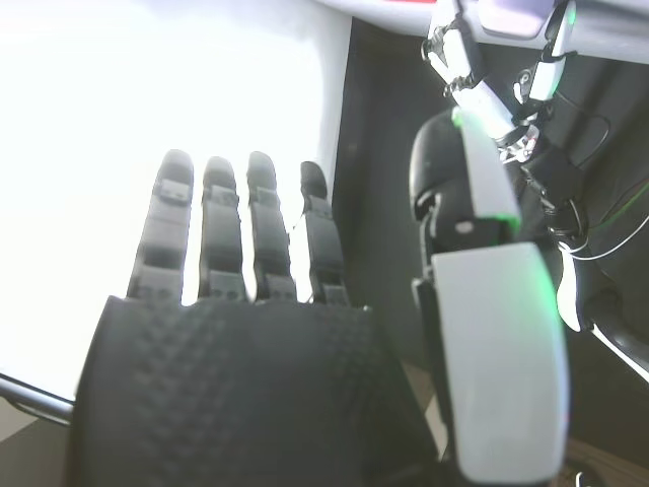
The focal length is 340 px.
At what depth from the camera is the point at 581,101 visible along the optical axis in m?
0.80

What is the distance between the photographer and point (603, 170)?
0.85m

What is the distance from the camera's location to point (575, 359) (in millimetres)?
1189

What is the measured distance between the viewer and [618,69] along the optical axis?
733 millimetres
